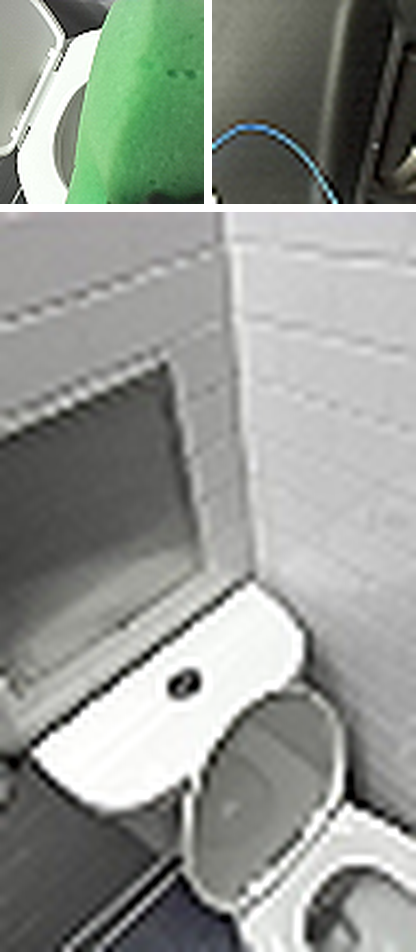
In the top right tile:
- depth from camera for the spot at <214, 62>
- Around 349 mm.
- Camera-to-spot at <237, 25> range?
- Roughly 355 mm from the viewpoint.
- Between the spot at <214, 62> and the spot at <237, 136>, what's the distance?
- Close to 66 mm.
- Range to the spot at <270, 104>?
- It's roughly 363 mm from the lens.
- Are the camera and the spot at <232, 85> less than 480 mm apart? (yes/no)
- Yes
- Camera-to-spot at <237, 136> range?
- About 353 mm from the camera.
- Could you estimate how far the spot at <251, 173> is from the camera?
- Estimated at 359 mm.
